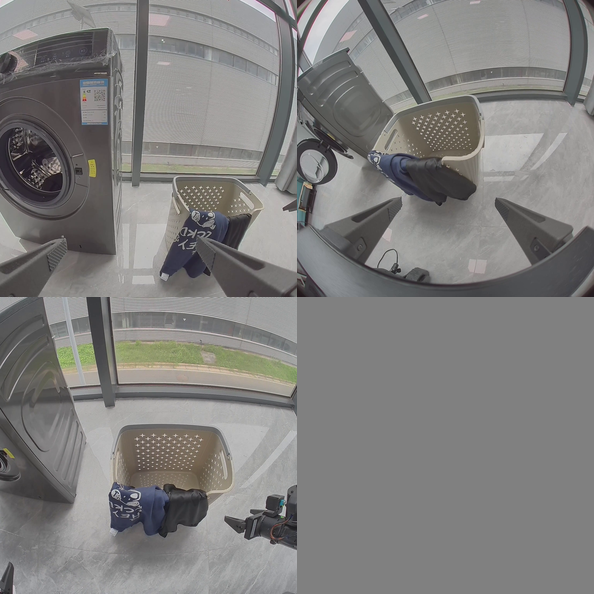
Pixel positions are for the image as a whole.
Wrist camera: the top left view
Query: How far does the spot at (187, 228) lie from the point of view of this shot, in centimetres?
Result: 39.4 centimetres
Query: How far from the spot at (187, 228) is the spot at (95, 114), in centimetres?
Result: 42.7 centimetres
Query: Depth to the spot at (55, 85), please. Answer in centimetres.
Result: 28.0 centimetres
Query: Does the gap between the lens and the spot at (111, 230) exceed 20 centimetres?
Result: yes
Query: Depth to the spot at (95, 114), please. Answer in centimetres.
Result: 31.6 centimetres
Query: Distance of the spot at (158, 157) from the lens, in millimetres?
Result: 1250 millimetres
